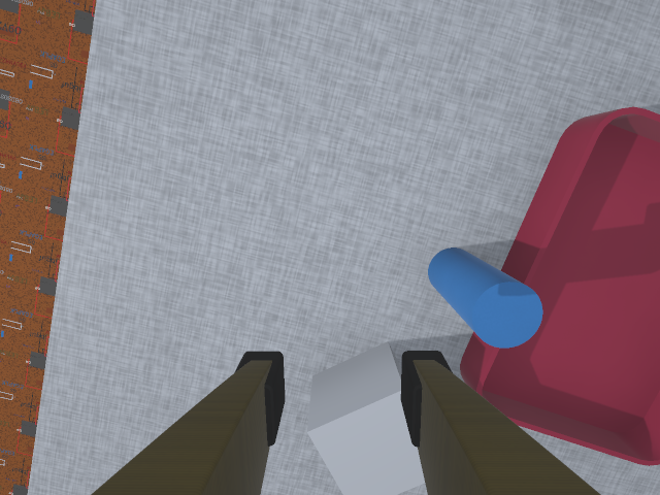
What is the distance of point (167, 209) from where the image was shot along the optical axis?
0.223m

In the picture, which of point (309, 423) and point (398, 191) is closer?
point (309, 423)

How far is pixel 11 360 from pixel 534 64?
1535 mm

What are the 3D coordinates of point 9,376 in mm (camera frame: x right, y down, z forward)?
(-1011, 409, 1176)

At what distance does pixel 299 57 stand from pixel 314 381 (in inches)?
7.57

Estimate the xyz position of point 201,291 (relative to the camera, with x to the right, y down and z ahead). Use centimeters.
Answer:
(-8.0, 2.7, 23.3)

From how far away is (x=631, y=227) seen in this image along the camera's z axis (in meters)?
0.220

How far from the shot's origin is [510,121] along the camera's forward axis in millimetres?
212

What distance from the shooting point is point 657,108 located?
0.690ft

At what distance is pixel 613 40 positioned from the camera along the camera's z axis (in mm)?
204

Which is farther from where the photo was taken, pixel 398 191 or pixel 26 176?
pixel 26 176

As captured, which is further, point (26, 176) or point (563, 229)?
point (26, 176)

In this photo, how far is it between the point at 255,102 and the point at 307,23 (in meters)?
0.051

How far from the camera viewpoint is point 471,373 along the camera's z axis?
223 millimetres

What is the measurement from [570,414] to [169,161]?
299 millimetres

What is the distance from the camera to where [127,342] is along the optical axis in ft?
0.785

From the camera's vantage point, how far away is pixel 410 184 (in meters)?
0.219
